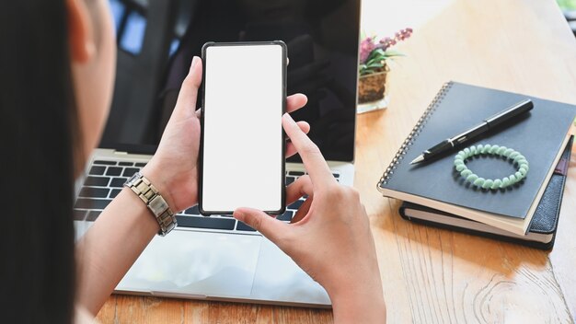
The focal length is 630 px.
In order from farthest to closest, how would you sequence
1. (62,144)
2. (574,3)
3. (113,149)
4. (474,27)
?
(574,3) → (474,27) → (113,149) → (62,144)

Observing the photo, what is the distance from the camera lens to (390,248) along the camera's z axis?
82 centimetres

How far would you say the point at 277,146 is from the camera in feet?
2.57

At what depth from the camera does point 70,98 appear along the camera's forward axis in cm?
38

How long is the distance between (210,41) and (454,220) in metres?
0.42

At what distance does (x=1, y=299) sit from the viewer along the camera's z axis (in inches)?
16.0

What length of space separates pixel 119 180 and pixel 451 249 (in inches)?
18.9

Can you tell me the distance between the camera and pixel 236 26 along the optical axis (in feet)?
2.92

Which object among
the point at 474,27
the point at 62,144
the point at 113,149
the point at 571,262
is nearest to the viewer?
the point at 62,144

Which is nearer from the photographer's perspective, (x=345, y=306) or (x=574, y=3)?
(x=345, y=306)

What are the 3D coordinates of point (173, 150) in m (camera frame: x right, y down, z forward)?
(-0.15, -0.01, 0.80)

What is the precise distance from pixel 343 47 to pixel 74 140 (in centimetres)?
54

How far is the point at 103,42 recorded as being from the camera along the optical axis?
43 cm

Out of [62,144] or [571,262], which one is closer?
[62,144]

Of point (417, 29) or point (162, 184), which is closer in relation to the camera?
point (162, 184)

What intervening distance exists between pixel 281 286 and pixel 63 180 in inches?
16.2

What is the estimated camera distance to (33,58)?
0.35m

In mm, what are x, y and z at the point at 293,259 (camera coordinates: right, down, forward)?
(7, 107, 696)

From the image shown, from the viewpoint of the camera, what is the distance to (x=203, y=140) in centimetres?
79

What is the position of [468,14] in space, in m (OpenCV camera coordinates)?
(0.35, -0.29, 1.24)

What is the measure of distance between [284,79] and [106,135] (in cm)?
33

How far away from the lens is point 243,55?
0.80 m

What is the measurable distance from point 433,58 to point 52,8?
0.89m
